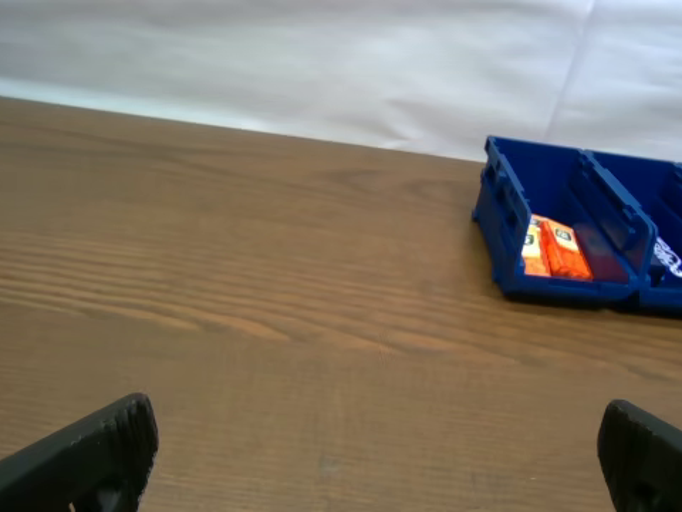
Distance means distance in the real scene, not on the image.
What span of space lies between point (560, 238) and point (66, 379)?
15.21 inches

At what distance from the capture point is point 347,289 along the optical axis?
365 millimetres

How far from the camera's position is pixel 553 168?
45.4 cm

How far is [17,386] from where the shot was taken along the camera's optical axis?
0.886ft

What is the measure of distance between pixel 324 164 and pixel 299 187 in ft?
0.22

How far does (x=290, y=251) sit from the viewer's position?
399mm

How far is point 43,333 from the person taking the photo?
0.30m

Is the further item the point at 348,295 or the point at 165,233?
the point at 165,233

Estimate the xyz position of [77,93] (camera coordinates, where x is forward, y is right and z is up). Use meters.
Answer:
(0.599, -0.332, 0.206)

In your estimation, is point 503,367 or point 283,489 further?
point 503,367

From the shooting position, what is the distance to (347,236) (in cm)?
42.6

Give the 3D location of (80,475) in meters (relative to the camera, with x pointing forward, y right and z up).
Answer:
(0.080, -0.044, -0.037)

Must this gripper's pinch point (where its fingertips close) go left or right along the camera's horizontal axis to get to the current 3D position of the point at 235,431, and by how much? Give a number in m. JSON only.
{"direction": "left", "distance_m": 0.064}

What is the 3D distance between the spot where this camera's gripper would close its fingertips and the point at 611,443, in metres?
0.05

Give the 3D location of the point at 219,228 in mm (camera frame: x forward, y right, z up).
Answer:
(417, -107, 25)

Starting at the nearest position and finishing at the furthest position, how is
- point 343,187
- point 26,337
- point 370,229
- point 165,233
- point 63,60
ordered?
1. point 26,337
2. point 165,233
3. point 370,229
4. point 343,187
5. point 63,60

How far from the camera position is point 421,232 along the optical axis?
443 millimetres

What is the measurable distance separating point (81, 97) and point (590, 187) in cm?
60.5

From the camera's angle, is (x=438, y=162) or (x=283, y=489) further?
(x=438, y=162)

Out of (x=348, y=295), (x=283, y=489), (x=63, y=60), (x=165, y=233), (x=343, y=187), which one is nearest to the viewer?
(x=283, y=489)

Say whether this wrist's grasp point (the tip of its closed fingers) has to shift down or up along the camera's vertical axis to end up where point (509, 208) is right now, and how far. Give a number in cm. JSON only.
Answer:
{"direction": "up", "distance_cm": 7.6}

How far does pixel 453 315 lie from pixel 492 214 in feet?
0.38

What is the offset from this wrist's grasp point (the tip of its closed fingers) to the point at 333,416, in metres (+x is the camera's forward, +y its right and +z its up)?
(0.175, -0.010, -0.058)

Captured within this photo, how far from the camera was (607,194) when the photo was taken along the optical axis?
38.3cm

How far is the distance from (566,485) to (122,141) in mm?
536

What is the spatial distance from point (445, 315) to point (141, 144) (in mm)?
395

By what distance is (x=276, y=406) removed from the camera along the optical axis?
0.27 metres
